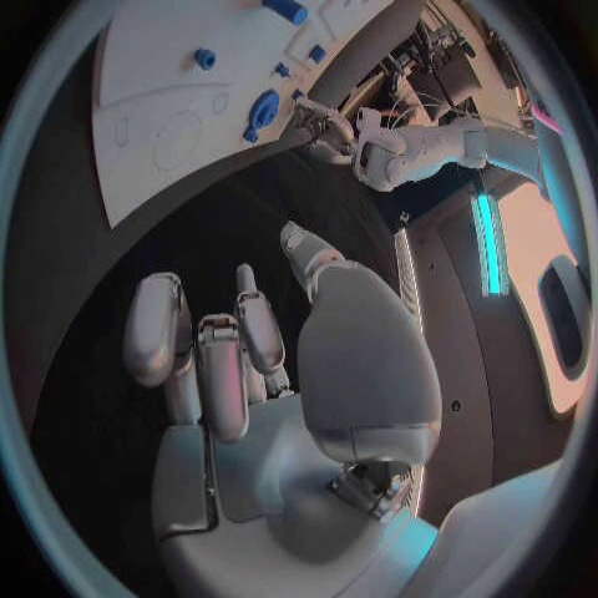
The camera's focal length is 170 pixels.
1. what depth is the spot at pixel 196,152 at
Round it. Don't use digits.
seventeen centimetres
2. Can you tell how far the spot at pixel 173,133 is from the camera? Round it. Don't use digits.
eleven centimetres
3. Am I right that the spot at pixel 158,198 is closer to the camera than the spot at pixel 274,128, or not?
yes
4. Seen from the camera, which is farther off, the spot at pixel 147,222 or the spot at pixel 198,181?
the spot at pixel 198,181
